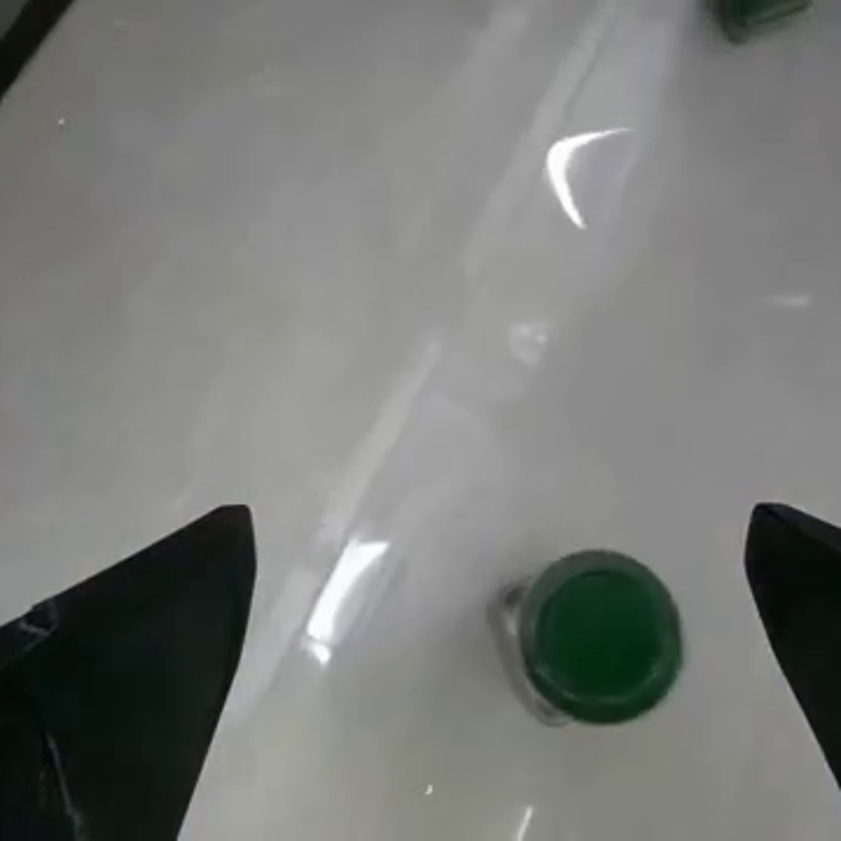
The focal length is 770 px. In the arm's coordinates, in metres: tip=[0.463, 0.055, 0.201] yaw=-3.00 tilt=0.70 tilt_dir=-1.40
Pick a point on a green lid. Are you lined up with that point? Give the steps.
Green lid: at (603, 636)
Going straight down, the gripper lands at: (485, 638)
Error right in the image ≈ 0.027 m
Error up in the image ≈ -0.007 m
Image right, in the arm's axes = (cos(yaw), sin(yaw)) = (cos(-3.00), sin(-3.00)) = (-0.990, -0.141)
Image up, in the arm's axes = (-sin(yaw), cos(yaw)) = (0.141, -0.990)
Move = error right · image right + error up · image up = 0.027 · (-0.990, -0.141) + (-0.007) · (0.141, -0.990) = (-0.028, 0.003) m
Target = tip + move = (0.463, 0.055) + (-0.028, 0.003) = (0.435, 0.058) m
Length of the move = √((-0.028)² + 0.003²) = 0.028 m
Lined up (within 0.02 m)? 0.028 ≥ 0.02, so no
